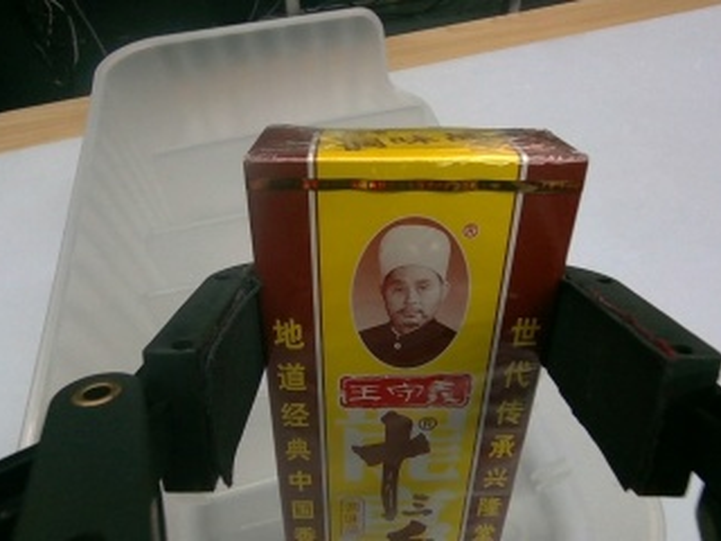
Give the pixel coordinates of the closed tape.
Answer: closed tape not found
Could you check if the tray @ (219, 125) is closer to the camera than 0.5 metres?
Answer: yes
